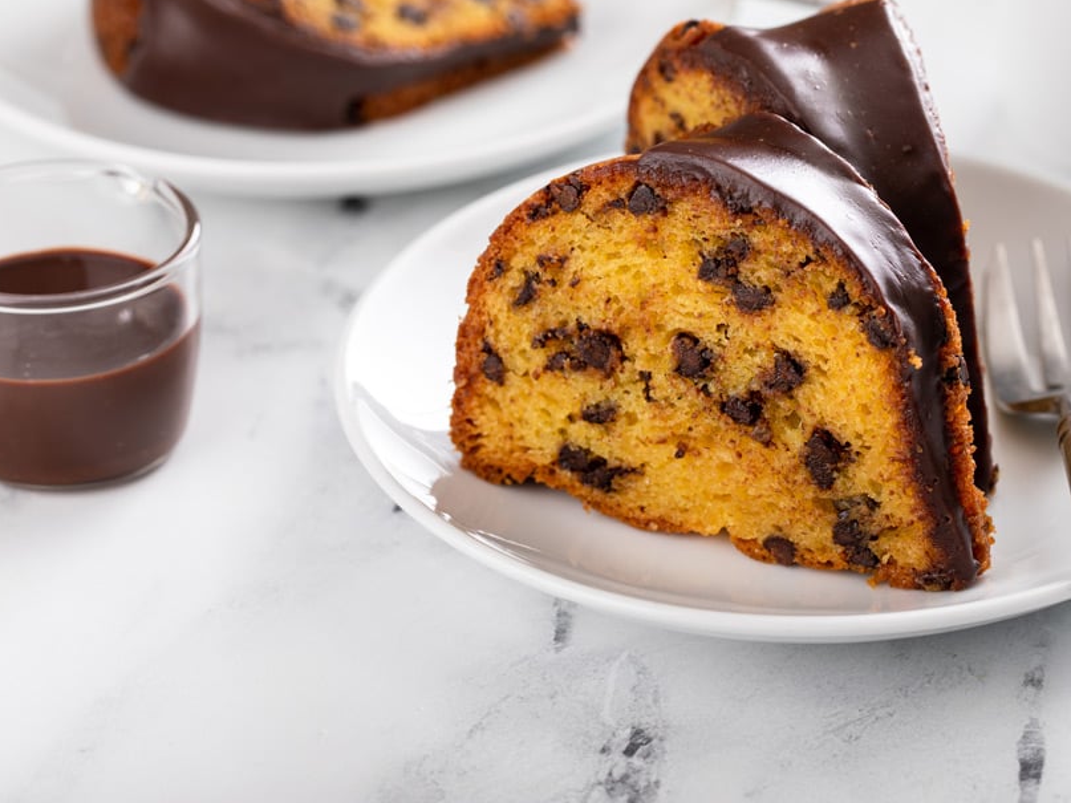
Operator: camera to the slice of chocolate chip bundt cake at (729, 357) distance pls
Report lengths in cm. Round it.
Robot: ~50 centimetres
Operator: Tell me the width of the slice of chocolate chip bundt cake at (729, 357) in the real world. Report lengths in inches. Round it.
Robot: ~4 inches
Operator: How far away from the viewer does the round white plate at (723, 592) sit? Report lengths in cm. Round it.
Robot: ~50 centimetres
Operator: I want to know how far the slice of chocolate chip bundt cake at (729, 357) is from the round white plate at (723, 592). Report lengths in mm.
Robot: ~42 millimetres
